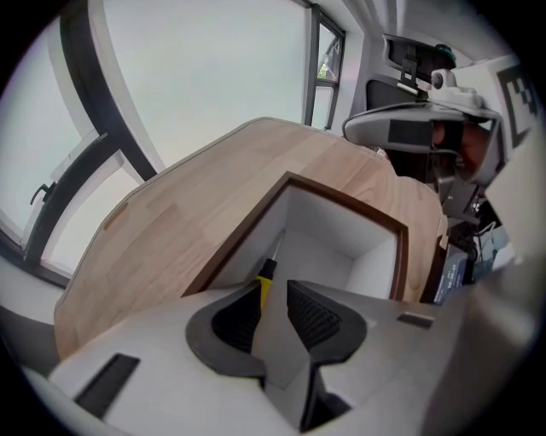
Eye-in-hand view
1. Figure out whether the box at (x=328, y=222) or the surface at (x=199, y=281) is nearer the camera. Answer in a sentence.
Of the surface at (x=199, y=281) and the box at (x=328, y=222), the camera is closer to the surface at (x=199, y=281).
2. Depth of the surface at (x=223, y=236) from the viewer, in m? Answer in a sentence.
The distance between the lens and the surface at (x=223, y=236) is 0.192 m.
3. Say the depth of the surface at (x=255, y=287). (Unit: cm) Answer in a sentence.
The surface at (x=255, y=287) sits 8.7 cm from the camera.
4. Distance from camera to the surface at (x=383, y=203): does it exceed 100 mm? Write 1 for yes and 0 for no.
1
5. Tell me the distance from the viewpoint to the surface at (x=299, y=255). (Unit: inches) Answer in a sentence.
The surface at (x=299, y=255) appears at a camera distance of 6.6 in.
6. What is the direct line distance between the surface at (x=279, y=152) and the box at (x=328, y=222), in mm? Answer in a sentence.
Measured in 3D, the distance from the surface at (x=279, y=152) to the box at (x=328, y=222) is 261 mm.
